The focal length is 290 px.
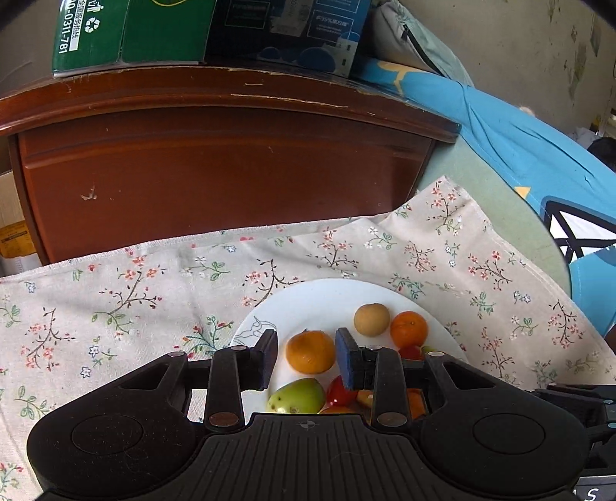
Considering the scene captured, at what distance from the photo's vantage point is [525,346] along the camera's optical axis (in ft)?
0.843

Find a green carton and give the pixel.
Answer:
[126,31]

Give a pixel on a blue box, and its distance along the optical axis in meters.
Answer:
[292, 26], 0.326 meters

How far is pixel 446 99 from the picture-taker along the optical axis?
1.012 feet

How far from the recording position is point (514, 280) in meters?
0.265

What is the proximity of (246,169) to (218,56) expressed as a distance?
0.930ft

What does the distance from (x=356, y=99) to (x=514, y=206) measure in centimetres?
21.1

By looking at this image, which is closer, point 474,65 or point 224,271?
point 224,271

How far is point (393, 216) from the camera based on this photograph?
0.372m

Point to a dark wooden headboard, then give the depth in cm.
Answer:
[216,172], 22.5 cm

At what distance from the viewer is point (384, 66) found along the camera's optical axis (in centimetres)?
39.0

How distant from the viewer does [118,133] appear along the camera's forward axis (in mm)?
158

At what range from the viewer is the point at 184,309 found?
0.209 meters

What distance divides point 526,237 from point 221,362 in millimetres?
323

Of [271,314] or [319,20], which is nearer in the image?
[271,314]

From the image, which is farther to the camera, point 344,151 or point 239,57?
point 239,57

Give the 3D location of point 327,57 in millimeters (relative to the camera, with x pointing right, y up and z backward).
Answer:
(29, 326, -363)

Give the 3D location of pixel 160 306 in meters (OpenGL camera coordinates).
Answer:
(-0.117, -0.032, -0.205)

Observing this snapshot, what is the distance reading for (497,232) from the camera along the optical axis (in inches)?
11.26

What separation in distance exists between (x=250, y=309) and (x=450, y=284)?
238 millimetres
